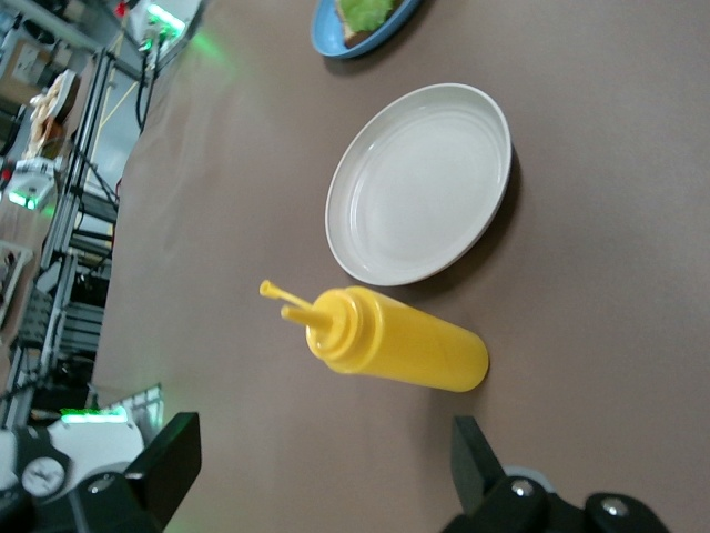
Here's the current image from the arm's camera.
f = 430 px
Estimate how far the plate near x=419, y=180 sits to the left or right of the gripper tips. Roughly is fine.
7 centimeters to the right
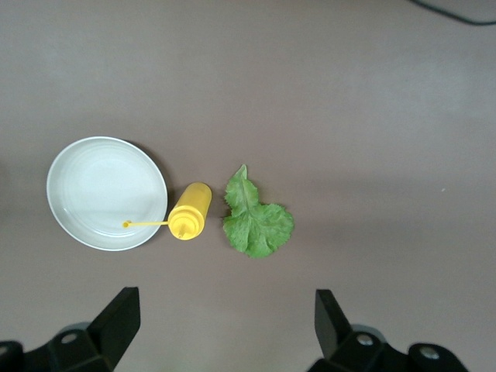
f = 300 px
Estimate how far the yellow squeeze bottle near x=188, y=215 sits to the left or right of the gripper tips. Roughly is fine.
7 centimeters to the left
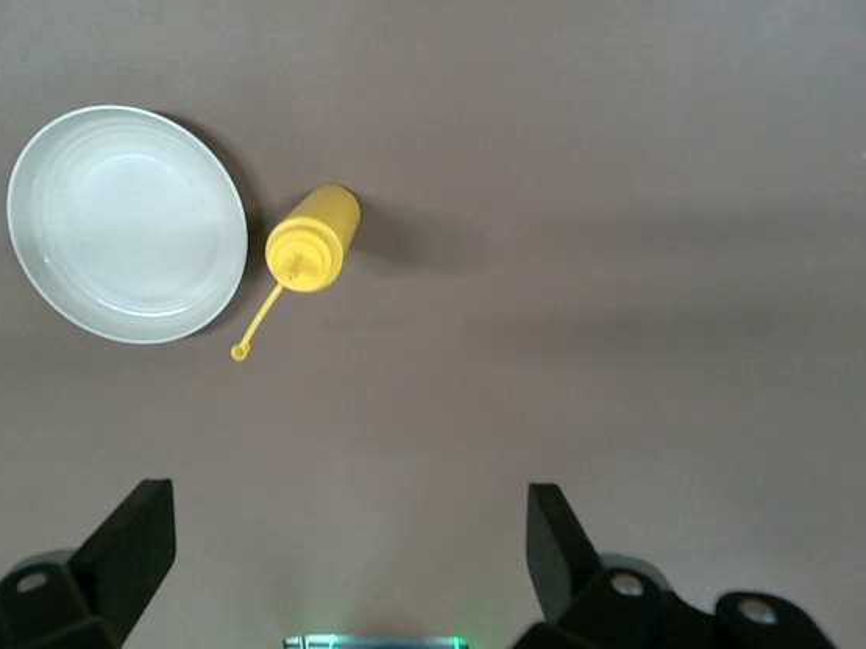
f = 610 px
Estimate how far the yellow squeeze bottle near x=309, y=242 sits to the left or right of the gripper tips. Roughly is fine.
4 centimeters to the left
